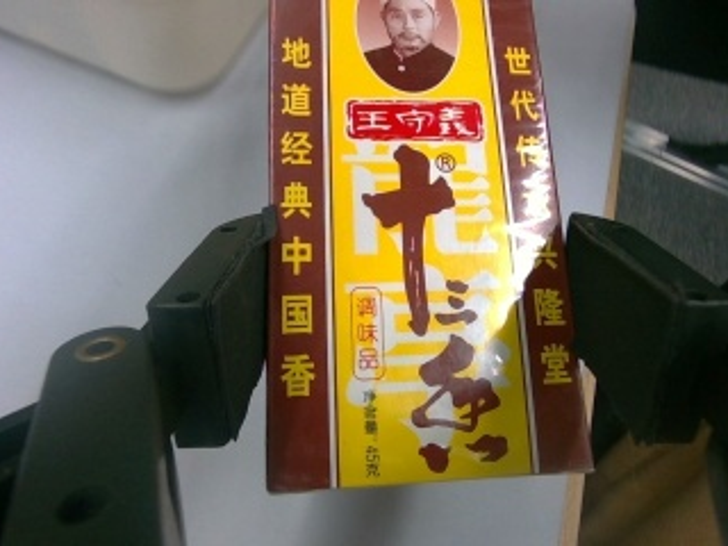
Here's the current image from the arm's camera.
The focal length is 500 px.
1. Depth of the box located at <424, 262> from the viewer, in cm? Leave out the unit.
8.3
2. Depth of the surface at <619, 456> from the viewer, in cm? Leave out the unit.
21.0
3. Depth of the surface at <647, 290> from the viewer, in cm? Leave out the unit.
6.8
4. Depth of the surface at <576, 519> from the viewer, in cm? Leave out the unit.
15.3
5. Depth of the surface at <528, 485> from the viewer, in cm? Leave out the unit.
15.0
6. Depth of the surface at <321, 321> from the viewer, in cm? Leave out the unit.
8.0
